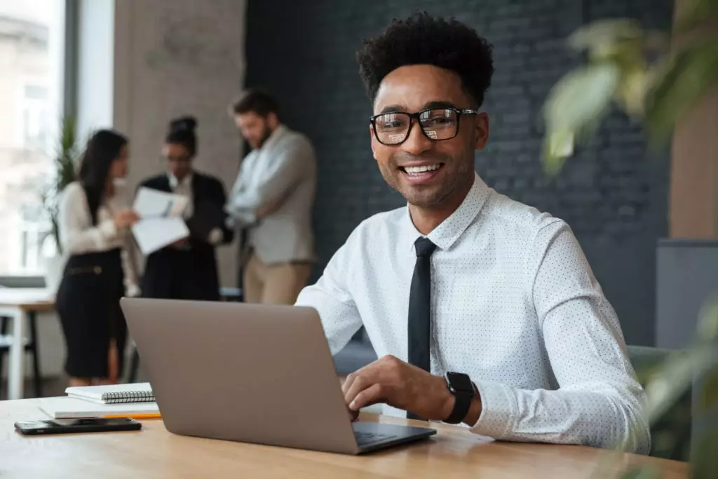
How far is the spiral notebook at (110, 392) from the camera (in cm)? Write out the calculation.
Edges: (68, 396), (153, 392)
Real span across the view ≈ 14.0 cm
Span in the image = √((153 - 68)² + (396 - 392)²) = 85 px
Focal length ≈ 910 px
Distance from the camera = focal length · real span / span in the image = 910 · 14.0 / 85 = 149.9 cm
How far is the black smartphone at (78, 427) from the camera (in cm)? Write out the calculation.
Edges: (15, 428), (140, 423)
Real span across the view ≈ 18.1 cm
Span in the image = √((140 - 15)² + (428 - 423)²) = 125 px
Distance from the camera = focal length · real span / span in the image = 910 · 18.1 / 125 = 131.8 cm
